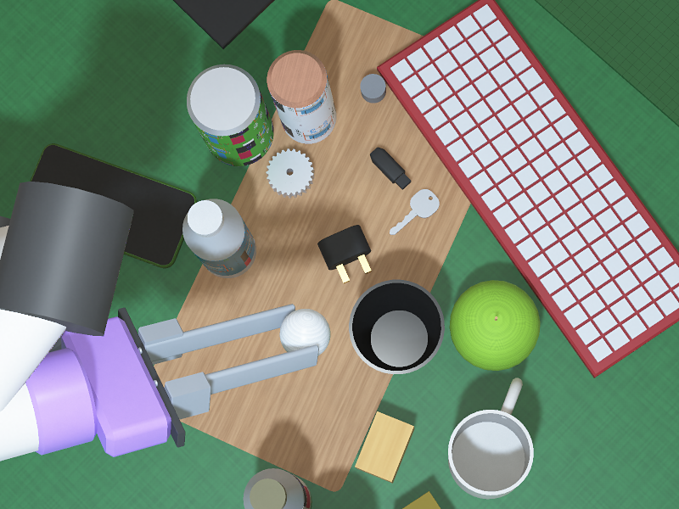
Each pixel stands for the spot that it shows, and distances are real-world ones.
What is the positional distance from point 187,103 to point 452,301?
308 millimetres

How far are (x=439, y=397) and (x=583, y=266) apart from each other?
17.9 cm

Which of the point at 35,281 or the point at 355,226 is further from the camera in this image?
the point at 355,226

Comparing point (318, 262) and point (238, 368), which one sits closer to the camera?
point (238, 368)

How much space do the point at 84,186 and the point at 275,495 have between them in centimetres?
38.2

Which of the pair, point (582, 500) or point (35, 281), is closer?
point (35, 281)

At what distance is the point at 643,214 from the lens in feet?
4.884

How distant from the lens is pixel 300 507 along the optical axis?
4.516 feet

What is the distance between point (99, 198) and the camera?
1.103 meters

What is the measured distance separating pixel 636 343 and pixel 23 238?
0.617 m

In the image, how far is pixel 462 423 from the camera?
1.382 metres

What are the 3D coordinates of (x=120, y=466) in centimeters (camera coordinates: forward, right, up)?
(149.2, -20.4, -19.6)

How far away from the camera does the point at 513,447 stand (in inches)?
57.78

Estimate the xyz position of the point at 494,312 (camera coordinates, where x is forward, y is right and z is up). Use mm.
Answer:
(1420, 137, -51)

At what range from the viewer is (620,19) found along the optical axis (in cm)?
236.0

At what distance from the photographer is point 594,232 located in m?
1.486

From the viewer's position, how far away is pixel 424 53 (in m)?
1.528

